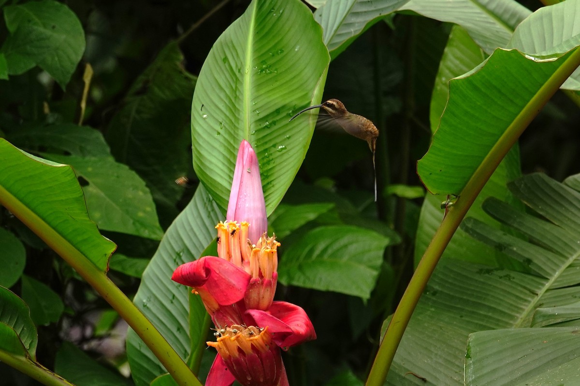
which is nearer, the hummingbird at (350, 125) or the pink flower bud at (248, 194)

The pink flower bud.

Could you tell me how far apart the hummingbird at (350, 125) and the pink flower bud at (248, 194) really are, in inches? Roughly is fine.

8 inches.

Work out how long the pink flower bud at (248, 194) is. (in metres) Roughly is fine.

0.09 metres.

